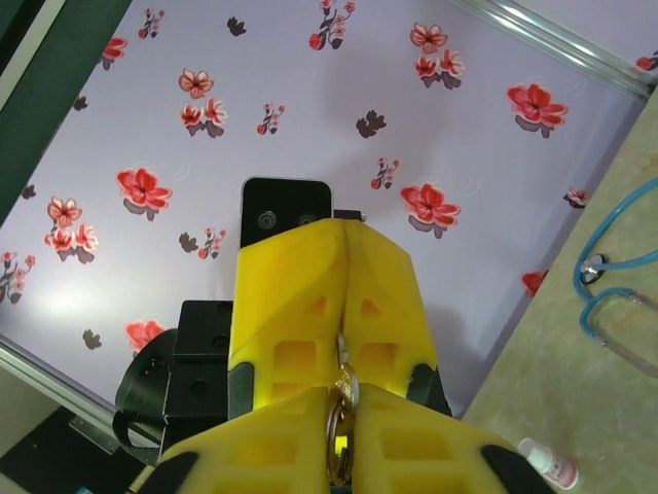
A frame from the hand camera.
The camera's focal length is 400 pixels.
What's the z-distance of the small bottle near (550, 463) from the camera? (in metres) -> 0.39 m
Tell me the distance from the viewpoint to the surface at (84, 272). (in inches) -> 32 in
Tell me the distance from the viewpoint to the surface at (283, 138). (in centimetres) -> 78 cm
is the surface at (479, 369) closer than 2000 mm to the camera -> yes
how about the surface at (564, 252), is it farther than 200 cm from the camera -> no
